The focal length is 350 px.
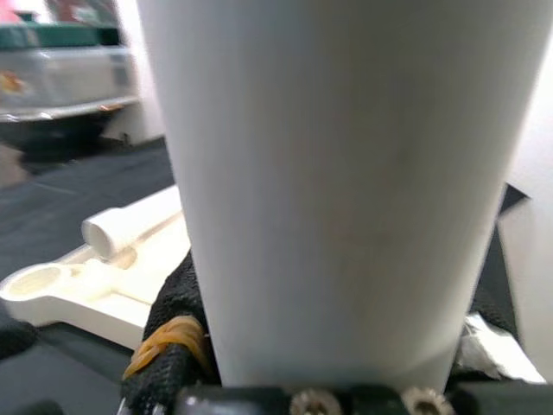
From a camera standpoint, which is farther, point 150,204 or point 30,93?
point 30,93

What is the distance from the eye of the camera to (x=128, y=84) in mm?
944

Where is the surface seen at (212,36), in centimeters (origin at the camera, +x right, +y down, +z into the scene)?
(-0.8, -2.1, 4.4)

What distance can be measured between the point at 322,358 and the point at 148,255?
13.23 inches

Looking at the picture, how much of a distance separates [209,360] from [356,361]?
30 mm

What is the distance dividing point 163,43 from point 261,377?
0.202ft

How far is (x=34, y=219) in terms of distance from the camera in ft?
1.67

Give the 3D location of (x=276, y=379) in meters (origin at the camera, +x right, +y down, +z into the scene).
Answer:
(0.000, 0.034, 0.067)

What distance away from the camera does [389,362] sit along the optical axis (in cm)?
6.2

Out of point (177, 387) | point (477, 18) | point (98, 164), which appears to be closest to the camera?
point (477, 18)

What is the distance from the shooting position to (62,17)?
0.85 m

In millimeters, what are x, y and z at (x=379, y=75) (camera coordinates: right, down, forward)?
(13, -15, 42)

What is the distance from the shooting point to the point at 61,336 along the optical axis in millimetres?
302

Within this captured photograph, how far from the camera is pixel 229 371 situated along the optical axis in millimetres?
71

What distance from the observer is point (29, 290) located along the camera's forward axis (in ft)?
1.05

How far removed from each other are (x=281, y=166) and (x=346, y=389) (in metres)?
0.04

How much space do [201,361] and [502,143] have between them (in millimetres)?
66

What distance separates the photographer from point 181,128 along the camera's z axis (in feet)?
0.18

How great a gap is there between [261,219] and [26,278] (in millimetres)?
368

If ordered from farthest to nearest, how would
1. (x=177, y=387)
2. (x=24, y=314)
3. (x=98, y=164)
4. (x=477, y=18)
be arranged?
(x=98, y=164) → (x=24, y=314) → (x=177, y=387) → (x=477, y=18)

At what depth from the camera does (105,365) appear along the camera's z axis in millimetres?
275

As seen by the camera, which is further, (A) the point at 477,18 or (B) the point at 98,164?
(B) the point at 98,164
